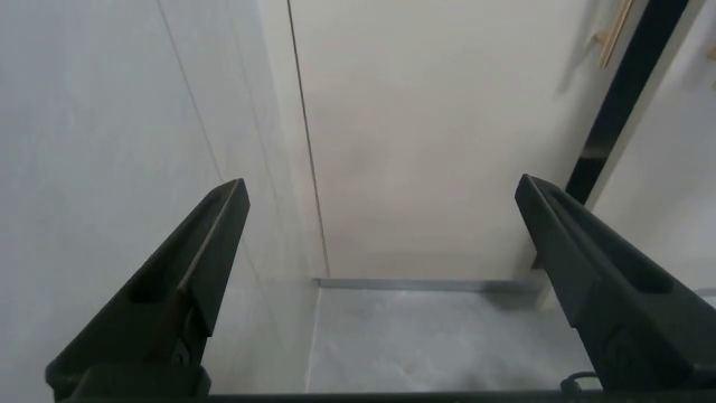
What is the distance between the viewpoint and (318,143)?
530mm

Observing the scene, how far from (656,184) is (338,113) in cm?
50.0

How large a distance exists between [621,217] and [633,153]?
0.441ft

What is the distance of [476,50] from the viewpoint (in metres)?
0.433

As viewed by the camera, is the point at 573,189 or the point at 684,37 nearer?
the point at 684,37

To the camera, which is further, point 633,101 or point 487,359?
point 487,359

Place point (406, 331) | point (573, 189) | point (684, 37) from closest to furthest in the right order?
point (684, 37) < point (573, 189) < point (406, 331)

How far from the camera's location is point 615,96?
0.464 m

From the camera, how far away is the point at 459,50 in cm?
43.4

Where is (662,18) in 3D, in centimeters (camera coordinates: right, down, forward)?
(33.6, -20.6, 39.7)

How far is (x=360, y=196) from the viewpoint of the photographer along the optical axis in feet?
1.976

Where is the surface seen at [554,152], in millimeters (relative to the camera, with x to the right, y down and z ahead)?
(286, -78, 527)

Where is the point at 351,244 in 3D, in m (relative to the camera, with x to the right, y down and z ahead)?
(-0.010, 0.072, 0.688)

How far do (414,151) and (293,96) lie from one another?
18.8cm

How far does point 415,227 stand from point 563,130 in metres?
0.274

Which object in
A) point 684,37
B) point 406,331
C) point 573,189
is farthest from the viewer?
point 406,331

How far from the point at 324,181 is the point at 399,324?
0.377 m

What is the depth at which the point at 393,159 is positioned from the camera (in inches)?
21.55

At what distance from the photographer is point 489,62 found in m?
0.441

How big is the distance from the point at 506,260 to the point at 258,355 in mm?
488

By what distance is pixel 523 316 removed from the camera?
78.2 cm

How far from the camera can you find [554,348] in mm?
738

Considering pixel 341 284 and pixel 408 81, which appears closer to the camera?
pixel 408 81
